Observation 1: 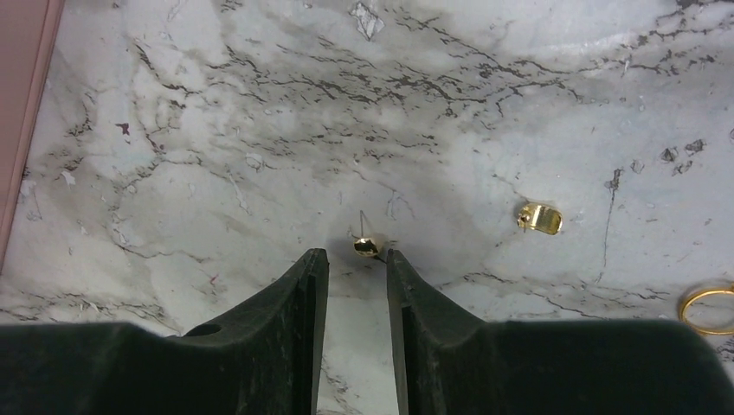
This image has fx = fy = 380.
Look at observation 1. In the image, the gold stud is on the right.
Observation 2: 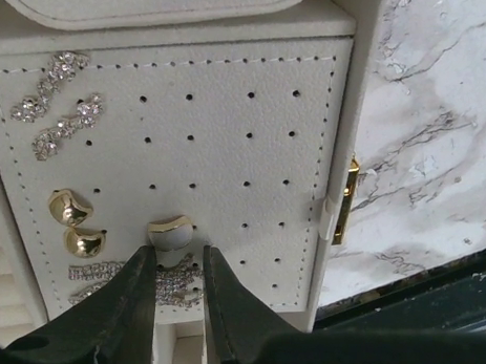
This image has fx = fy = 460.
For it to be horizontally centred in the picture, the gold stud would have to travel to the right.
